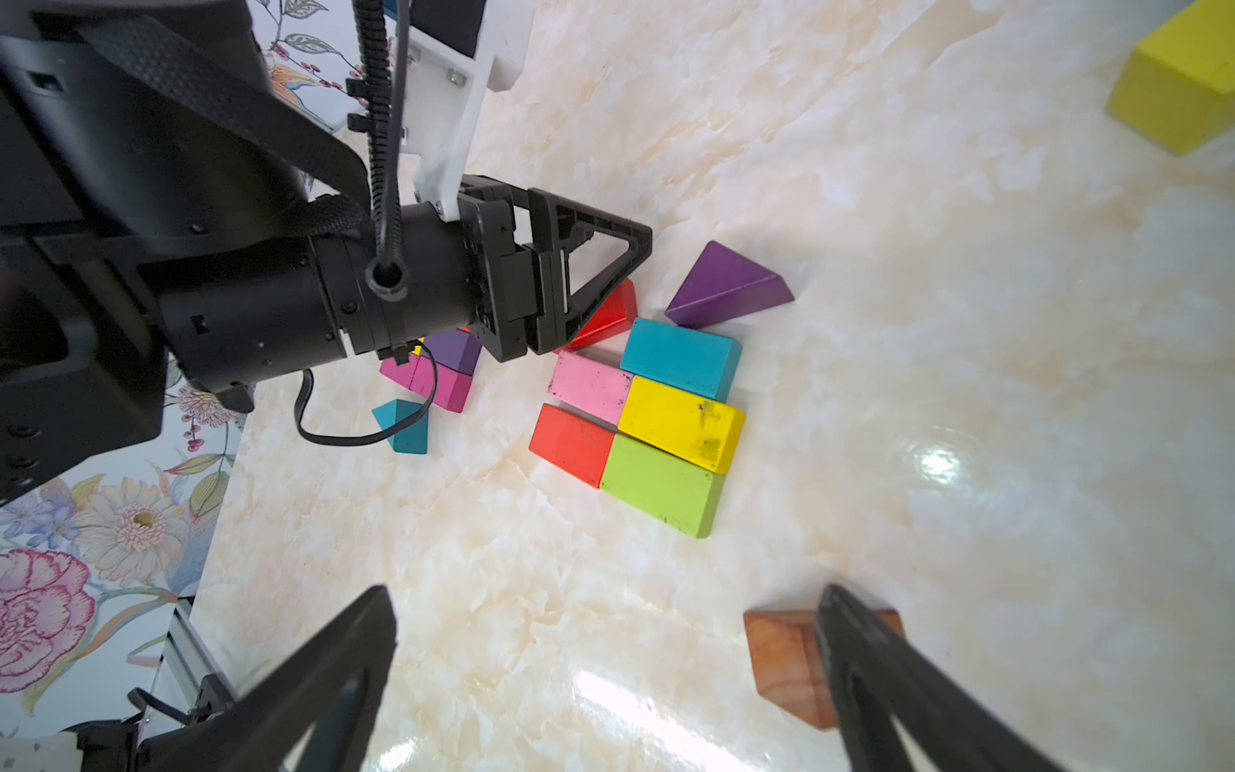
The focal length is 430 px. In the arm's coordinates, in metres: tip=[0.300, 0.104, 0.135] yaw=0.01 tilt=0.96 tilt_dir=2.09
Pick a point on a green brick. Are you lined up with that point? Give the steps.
Green brick: at (653, 480)
Where the gripper would land if lowered vertically: (766, 573)
Gap right in the picture ≈ -0.048 m
Gap up in the picture ≈ 0.038 m
Picture right, in the arm's axes = (cos(yaw), sin(yaw)) = (cos(0.01), sin(0.01)) = (1.000, 0.010)
Picture up, in the arm's axes = (-sin(yaw), cos(yaw)) = (-0.010, 1.000)
Move = gap right × picture right + gap up × picture up = -0.048 × (1.000, 0.010) + 0.038 × (-0.010, 1.000) = (-0.048, 0.038) m
Goal = tip + move = (0.300, 0.104) + (-0.048, 0.038) = (0.252, 0.142) m
Length of the move = √((-0.048)² + 0.038²) = 0.061 m
Lined up (within 0.02 m)? 0.061 ≥ 0.02, so no
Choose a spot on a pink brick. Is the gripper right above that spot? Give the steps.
Pink brick: at (589, 384)
Where the gripper would land if lowered vertically: (766, 573)
Gap right in the picture ≈ -0.088 m
Gap up in the picture ≈ 0.093 m
Picture right, in the arm's axes = (cos(yaw), sin(yaw)) = (cos(0.01), sin(0.01)) = (1.000, 0.010)
Picture up, in the arm's axes = (-sin(yaw), cos(yaw)) = (-0.010, 1.000)
Move = gap right × picture right + gap up × picture up = -0.088 × (1.000, 0.010) + 0.093 × (-0.010, 1.000) = (-0.089, 0.092) m
Goal = tip + move = (0.300, 0.104) + (-0.089, 0.092) = (0.211, 0.196) m
Length of the move = √((-0.089)² + 0.092²) = 0.128 m
Lined up (within 0.02 m)? 0.128 ≥ 0.02, so no
